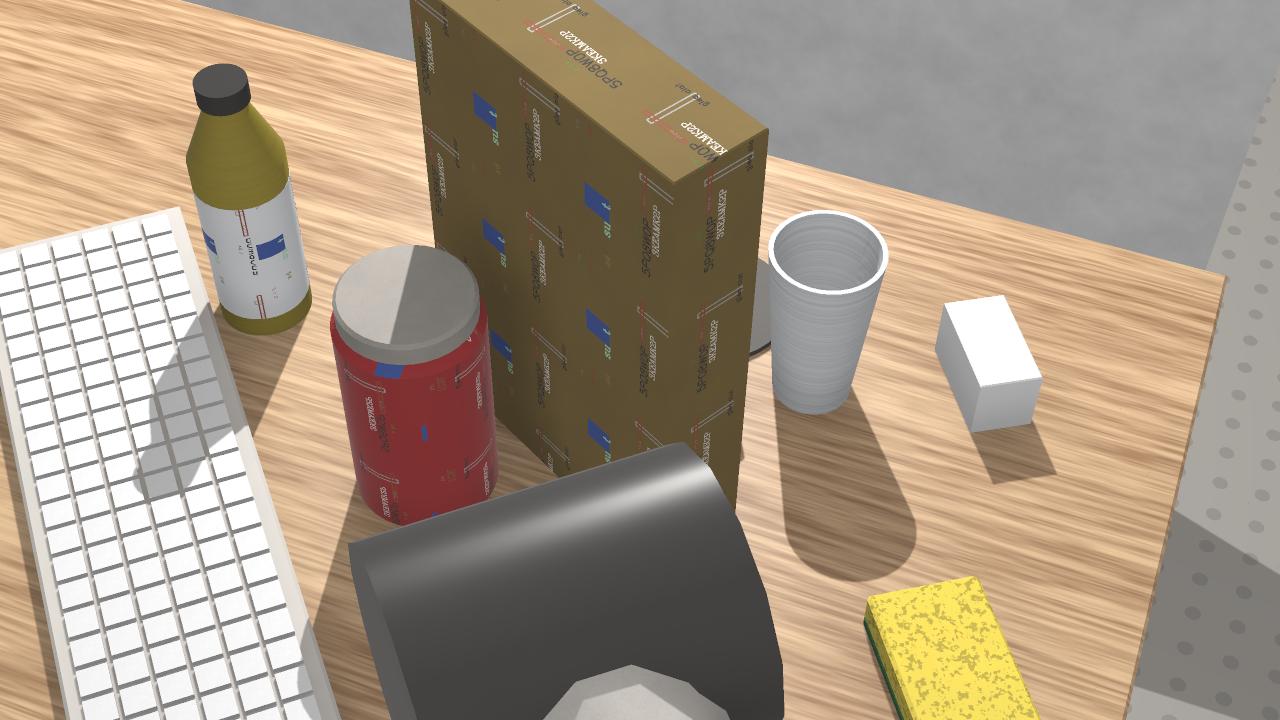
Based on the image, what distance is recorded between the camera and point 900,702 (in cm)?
90.4

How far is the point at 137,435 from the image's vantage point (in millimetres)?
1010

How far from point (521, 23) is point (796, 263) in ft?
0.866

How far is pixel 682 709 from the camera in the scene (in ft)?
1.603

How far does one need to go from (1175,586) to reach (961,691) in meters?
0.953

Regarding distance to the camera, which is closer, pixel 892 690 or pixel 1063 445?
pixel 892 690

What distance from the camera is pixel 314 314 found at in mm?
1098

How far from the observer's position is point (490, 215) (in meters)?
0.911

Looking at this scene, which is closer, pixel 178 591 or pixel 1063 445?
pixel 178 591

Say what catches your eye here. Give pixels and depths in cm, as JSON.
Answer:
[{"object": "bottle", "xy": [246, 207], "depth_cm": 100.6}, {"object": "cup", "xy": [816, 317], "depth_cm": 97.5}]

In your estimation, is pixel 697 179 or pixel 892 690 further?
pixel 892 690

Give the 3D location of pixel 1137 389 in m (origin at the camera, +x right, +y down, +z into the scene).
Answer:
(0.301, 0.018, 1.065)

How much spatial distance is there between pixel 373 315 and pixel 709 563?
16.77 inches

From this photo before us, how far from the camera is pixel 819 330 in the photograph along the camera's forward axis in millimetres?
984

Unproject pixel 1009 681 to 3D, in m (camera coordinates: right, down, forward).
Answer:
(0.189, 0.165, 0.900)

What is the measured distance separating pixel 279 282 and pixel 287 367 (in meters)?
0.052

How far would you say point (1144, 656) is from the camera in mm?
1714

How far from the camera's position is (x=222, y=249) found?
40.69 inches
